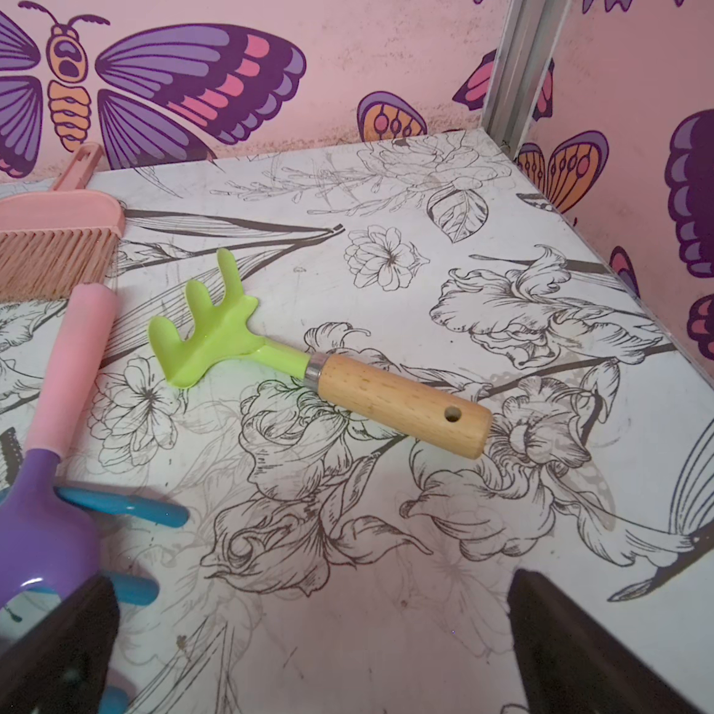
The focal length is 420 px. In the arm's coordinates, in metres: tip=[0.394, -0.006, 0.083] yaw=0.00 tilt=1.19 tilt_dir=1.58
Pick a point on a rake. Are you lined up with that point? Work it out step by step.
Rake: pixel (307, 365)
Spot straight below the gripper: (318, 657)
Offset right in the picture ~ -0.005 m
Offset up in the picture ~ 0.115 m
Picture right, in the arm's axes = (cos(yaw), sin(yaw)) = (cos(0.00), sin(0.00)) = (1.000, 0.000)
Picture up, in the arm's axes = (-sin(yaw), cos(yaw)) = (0.000, 1.000)
Move = offset right * picture right + offset up * picture up = -0.005 * (1.000, 0.000) + 0.115 * (0.000, 1.000) = (-0.005, 0.115) m
Target = tip + move = (0.394, -0.006) + (-0.005, 0.115) = (0.389, 0.109) m
Length of the move = sqrt((-0.005)**2 + 0.115**2) = 0.115 m
Lined up (within 0.02 m)? 0.115 >= 0.02, so no
